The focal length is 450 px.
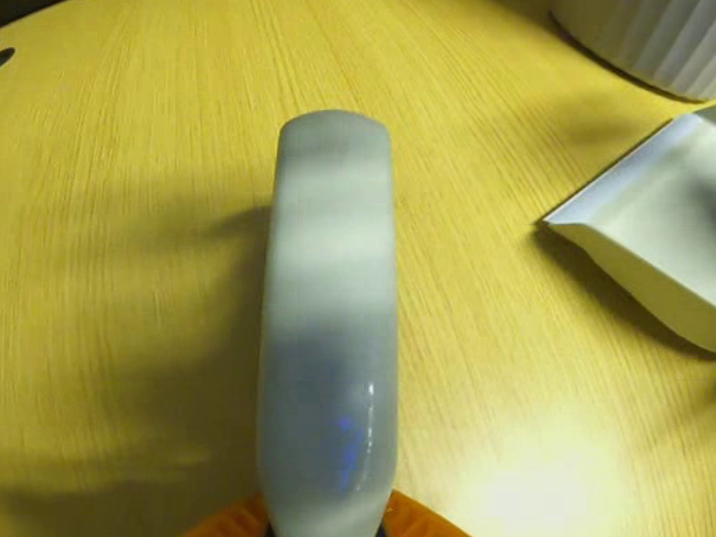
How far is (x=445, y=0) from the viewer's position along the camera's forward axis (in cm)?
29.2

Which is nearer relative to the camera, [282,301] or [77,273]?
[282,301]

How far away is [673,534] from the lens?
0.133 meters

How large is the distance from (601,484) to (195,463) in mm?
163

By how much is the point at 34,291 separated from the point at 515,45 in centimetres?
33.3

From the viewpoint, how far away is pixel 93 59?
0.271 m

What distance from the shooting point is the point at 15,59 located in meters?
0.291

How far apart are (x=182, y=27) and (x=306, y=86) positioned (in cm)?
13.8

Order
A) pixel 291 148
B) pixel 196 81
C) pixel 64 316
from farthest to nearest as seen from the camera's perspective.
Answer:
pixel 196 81
pixel 64 316
pixel 291 148

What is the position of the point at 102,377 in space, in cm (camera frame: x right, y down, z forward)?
(-10.8, 5.1, 16.7)

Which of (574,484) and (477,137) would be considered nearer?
(574,484)

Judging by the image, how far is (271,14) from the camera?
282mm

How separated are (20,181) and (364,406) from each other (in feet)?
0.837

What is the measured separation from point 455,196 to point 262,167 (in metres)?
0.093

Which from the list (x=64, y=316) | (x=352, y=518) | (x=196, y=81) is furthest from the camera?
(x=196, y=81)

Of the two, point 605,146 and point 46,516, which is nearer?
point 46,516

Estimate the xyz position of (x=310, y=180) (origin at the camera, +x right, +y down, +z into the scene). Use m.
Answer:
(-0.012, -0.028, 0.123)

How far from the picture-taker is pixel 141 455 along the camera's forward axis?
152 mm

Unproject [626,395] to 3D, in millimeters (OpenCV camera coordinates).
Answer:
(116, 58, 165)

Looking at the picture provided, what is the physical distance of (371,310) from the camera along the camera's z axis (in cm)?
10.9

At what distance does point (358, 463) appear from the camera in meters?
0.093

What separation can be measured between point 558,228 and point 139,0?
39.8 centimetres

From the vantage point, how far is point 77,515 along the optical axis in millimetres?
137
